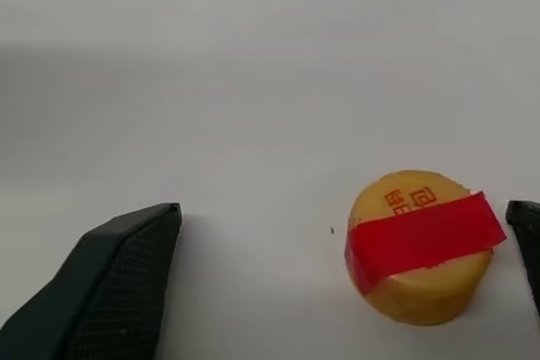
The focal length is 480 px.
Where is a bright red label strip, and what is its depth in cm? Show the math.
Pixel: (429, 236)
Edges: (348, 264), (493, 212)
Apparent size = √((493 − 348)² + (264 − 212)²) = 154 px
Real size ≈ 3.0 cm
Depth = focal length × real size ÷ apparent size = 480 × 3.0 ÷ 154 = 9.4 cm
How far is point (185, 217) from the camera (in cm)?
11.0
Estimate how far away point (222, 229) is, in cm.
10.8
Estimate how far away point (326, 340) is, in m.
0.096
